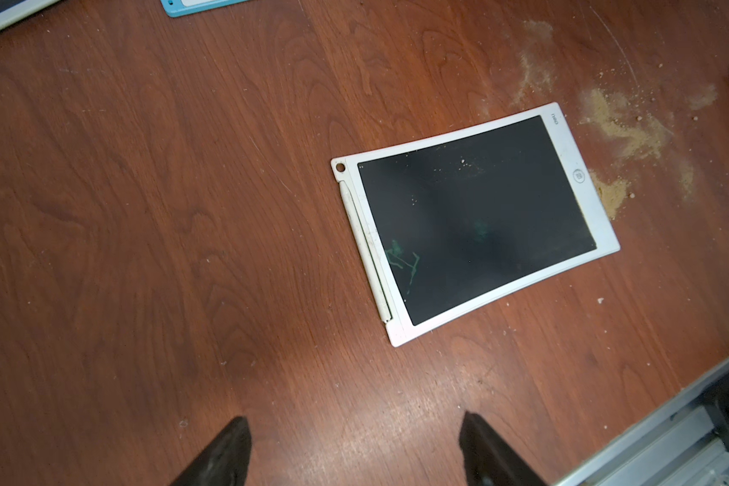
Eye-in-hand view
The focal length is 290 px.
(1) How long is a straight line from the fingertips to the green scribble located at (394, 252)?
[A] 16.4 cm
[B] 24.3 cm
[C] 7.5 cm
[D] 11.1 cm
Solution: [A] 16.4 cm
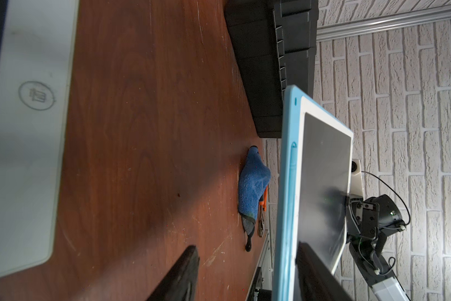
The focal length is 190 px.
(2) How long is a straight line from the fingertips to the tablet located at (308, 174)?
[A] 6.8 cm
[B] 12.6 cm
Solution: [A] 6.8 cm
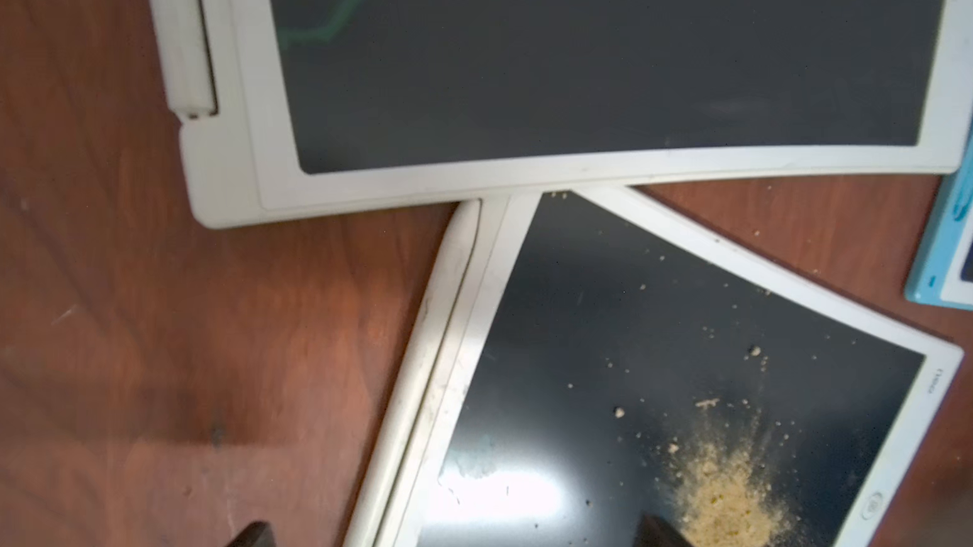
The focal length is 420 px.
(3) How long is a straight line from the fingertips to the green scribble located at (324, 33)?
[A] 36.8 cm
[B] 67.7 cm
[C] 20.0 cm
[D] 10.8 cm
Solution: [D] 10.8 cm
